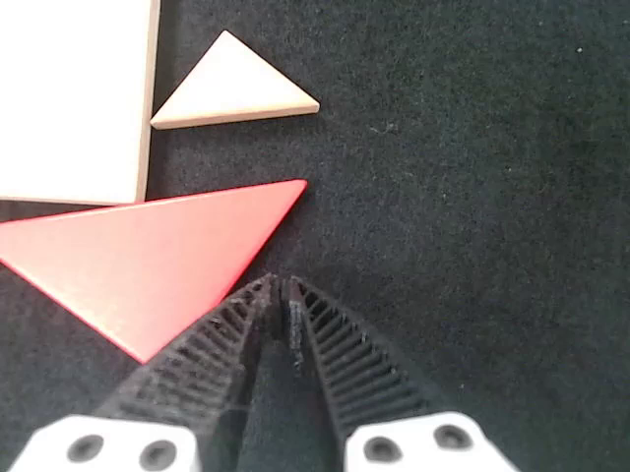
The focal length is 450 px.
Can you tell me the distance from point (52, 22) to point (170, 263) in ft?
0.266

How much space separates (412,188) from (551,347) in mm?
67

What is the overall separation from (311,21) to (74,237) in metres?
0.098

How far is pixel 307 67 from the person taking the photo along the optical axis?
0.471 ft

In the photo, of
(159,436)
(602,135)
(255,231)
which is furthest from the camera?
(602,135)

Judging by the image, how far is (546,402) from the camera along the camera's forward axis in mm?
140

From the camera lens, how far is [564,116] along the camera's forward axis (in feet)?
0.490

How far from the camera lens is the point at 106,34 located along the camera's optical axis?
0.134 meters

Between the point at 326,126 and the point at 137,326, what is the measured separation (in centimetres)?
8.2

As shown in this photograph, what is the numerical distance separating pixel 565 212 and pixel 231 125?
111 mm

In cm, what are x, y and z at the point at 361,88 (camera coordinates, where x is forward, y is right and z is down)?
(14.4, 1.7, -4.6)

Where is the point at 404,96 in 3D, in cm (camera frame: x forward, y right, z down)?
(14.5, 3.1, -4.3)

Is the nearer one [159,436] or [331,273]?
[159,436]

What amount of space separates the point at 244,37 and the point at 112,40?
0.039 metres

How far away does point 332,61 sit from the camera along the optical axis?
0.474 ft

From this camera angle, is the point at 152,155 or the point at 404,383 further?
the point at 152,155

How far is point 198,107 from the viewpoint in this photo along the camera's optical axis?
0.131 m

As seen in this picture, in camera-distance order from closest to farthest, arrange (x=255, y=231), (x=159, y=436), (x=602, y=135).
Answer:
1. (x=159, y=436)
2. (x=255, y=231)
3. (x=602, y=135)

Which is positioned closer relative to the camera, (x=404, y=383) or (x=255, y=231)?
(x=404, y=383)

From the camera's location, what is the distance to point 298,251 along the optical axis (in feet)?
0.456

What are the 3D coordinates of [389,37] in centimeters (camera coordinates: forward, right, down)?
(14.6, 2.6, -6.3)

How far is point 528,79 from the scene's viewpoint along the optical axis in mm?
149

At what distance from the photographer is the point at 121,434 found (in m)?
0.073
